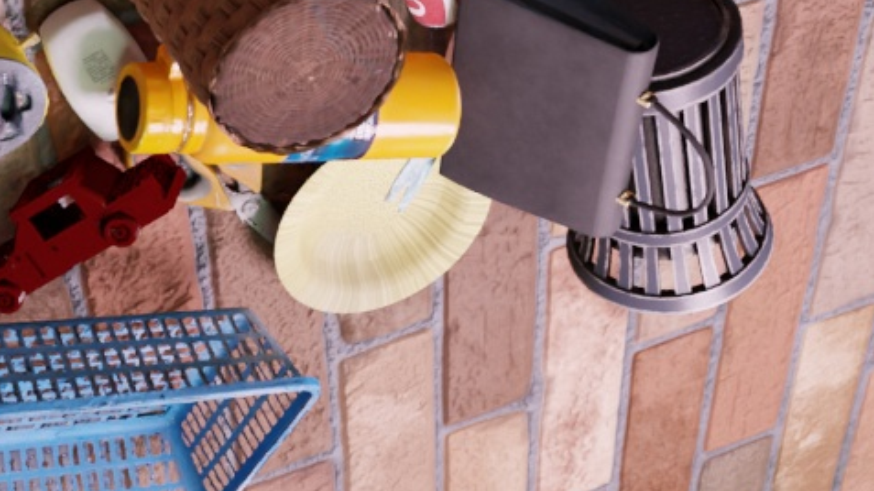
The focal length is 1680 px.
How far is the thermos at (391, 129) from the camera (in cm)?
114.2
